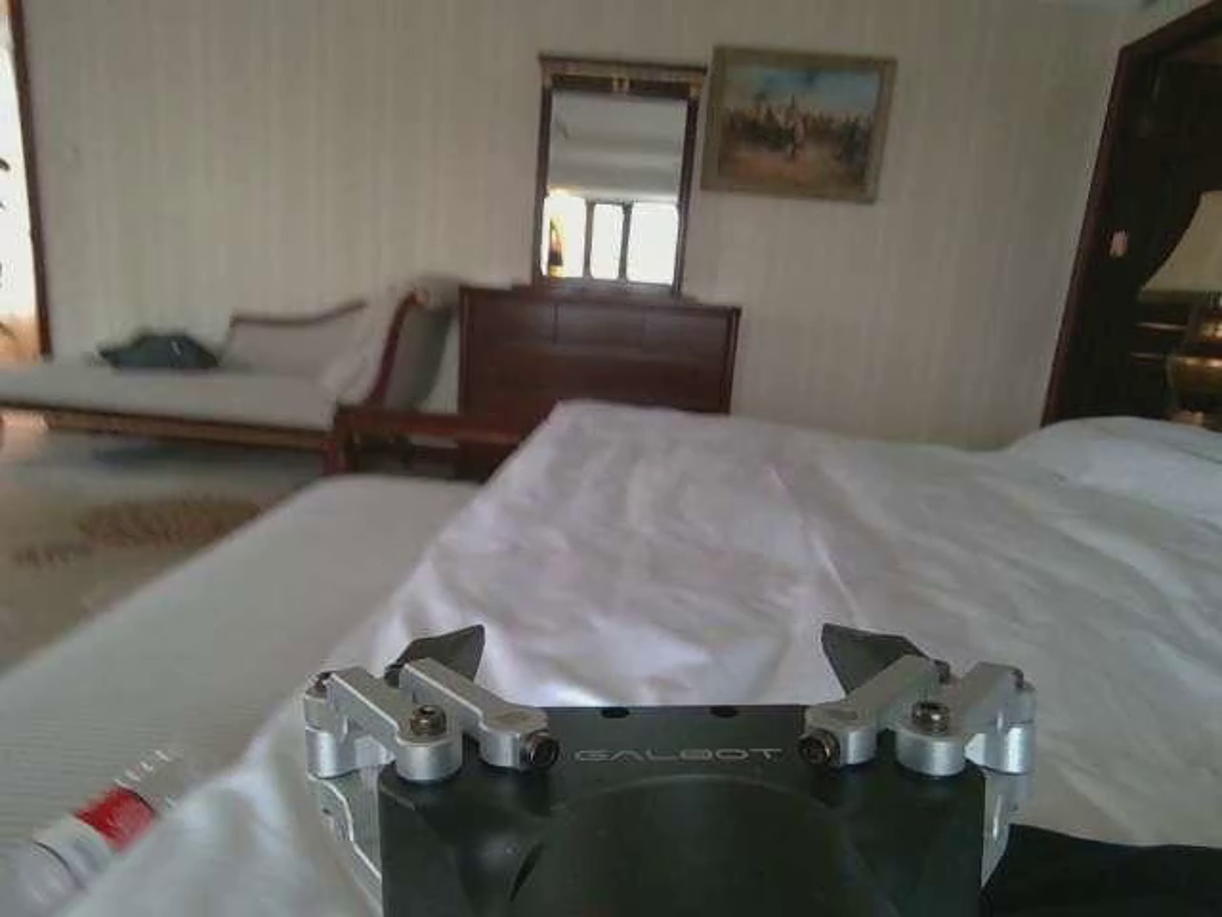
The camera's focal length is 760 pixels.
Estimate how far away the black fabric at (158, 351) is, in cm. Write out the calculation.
True size ≈ 46.8 cm
Endpoints: (100, 351), (210, 351)
Size in the image = 210 - 100 = 110 px
Depth = focal length · true size / size in the image = 760 · 46.8 / 110 = 323.3 cm
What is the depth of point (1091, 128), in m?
3.30
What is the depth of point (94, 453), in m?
3.27
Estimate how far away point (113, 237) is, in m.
3.52
